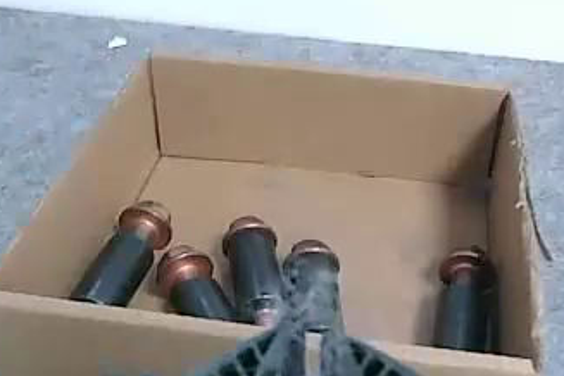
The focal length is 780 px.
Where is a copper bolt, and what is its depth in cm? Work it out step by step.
Position in the image: (149, 219)
Opposite edges: (126, 207), (171, 236)
Span in pixels = sqrt((171 - 126)**2 + (236 - 207)**2) = 54 px
Real span ~ 2.0 cm
Depth = focal length * real span / span in pixels = 780 * 2.0 / 54 = 28.9 cm
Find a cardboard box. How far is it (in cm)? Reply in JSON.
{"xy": [399, 171], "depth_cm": 34.7}
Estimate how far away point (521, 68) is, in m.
0.450
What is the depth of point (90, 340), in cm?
21.1
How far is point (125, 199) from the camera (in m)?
0.311
